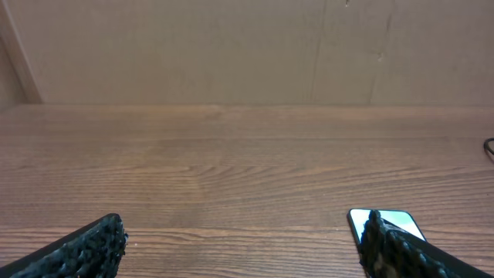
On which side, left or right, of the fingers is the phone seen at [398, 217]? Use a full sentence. The side of the gripper that the phone seen at [398, 217] is on is the right.
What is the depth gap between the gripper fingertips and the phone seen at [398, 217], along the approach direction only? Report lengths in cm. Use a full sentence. In the gripper's forward direction, the gap from the tips to the phone seen at [398, 217] measures 15.8 centimetres.
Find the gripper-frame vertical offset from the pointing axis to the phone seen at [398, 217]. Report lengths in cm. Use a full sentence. The TCP, moving up or down in the end effector's frame to center on the phone seen at [398, 217], needs to go 14.4 centimetres down.
